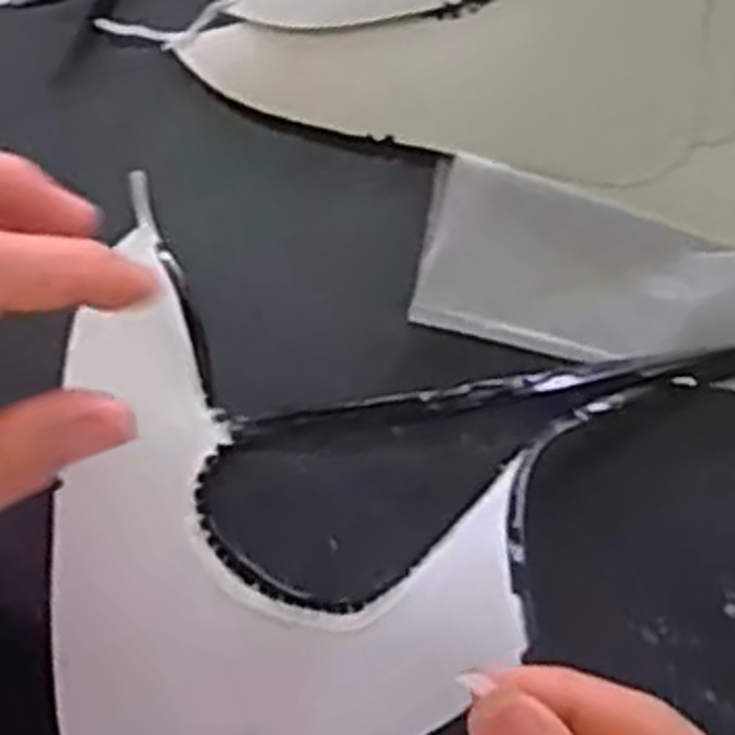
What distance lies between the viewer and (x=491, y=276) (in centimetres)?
37.6

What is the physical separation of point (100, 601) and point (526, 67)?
217 millimetres

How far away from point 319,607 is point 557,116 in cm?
17.4

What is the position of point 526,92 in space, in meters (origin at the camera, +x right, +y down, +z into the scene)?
(0.053, -0.091, 0.383)

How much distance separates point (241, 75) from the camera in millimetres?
409

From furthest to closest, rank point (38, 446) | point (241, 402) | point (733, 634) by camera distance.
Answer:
point (241, 402)
point (733, 634)
point (38, 446)

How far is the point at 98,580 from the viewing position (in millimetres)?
373

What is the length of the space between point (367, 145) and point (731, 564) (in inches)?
7.18

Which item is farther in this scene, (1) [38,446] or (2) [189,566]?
(2) [189,566]

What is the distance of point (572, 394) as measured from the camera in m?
0.359

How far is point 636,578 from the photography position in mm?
355

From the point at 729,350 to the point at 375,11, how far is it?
0.537 feet

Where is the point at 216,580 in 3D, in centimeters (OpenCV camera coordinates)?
(-4.5, 6.5, 36.7)

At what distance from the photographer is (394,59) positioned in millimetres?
393

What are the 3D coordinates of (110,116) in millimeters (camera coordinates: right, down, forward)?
(-89, -88, 421)

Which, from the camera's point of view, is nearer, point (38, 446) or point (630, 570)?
point (38, 446)

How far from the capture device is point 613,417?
0.358 metres

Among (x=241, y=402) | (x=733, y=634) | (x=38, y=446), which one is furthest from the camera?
(x=241, y=402)

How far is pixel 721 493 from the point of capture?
14.07 inches

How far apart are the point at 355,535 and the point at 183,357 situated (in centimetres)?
8.2

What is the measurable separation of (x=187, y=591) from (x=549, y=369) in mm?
131

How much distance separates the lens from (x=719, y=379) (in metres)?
0.367

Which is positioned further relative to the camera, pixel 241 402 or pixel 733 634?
pixel 241 402
